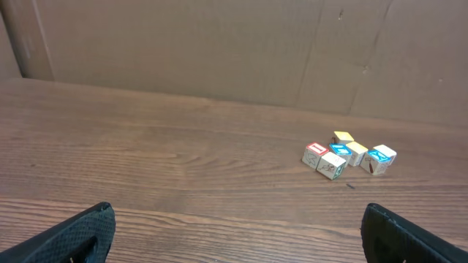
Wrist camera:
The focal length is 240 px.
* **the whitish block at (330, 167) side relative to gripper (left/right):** right
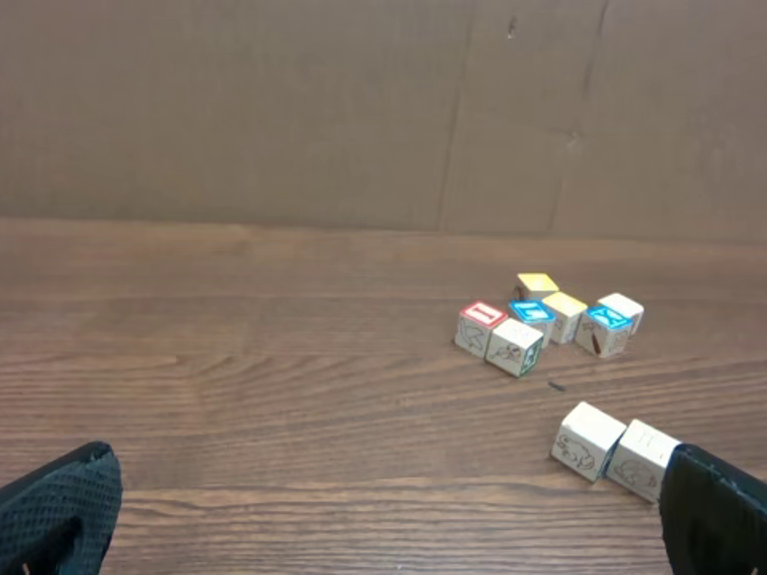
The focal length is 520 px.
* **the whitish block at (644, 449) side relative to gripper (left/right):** right
